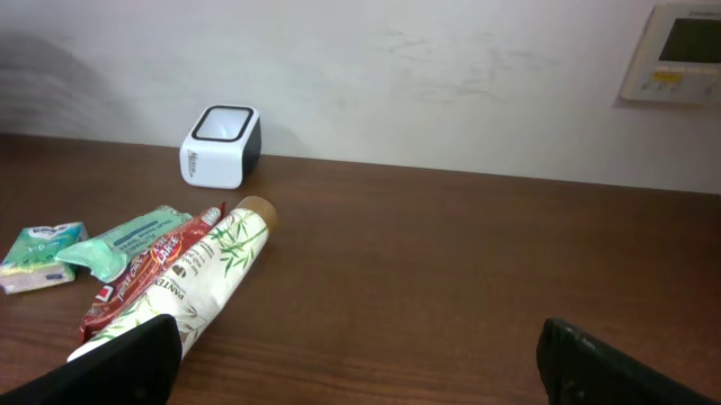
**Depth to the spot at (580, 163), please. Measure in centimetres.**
About 59.9 cm.

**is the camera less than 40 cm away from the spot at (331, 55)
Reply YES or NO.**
NO.

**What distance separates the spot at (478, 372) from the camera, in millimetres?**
About 282 mm.

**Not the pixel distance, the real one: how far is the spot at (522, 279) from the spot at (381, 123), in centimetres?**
About 33.2 cm.

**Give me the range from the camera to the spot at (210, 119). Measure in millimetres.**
About 546 mm.

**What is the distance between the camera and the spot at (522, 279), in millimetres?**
About 384 mm.

